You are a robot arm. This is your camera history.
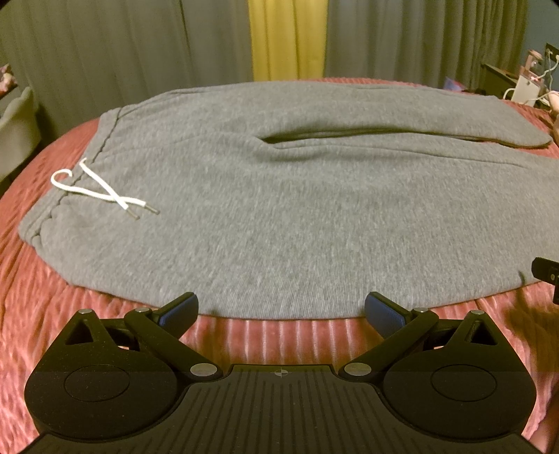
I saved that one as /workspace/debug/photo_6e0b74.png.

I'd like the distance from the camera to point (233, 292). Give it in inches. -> 7.3 inches
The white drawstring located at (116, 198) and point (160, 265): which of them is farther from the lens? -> The white drawstring located at (116, 198)
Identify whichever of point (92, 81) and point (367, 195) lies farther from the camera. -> Point (92, 81)
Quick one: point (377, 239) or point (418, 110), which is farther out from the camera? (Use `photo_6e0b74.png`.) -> Point (418, 110)
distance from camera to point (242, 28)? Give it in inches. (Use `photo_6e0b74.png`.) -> 35.0 inches
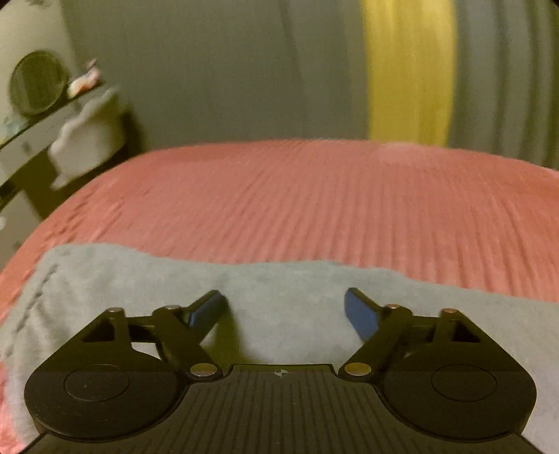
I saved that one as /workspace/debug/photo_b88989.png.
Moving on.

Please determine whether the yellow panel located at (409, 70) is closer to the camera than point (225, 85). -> Yes
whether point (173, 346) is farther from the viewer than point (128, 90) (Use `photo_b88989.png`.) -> No
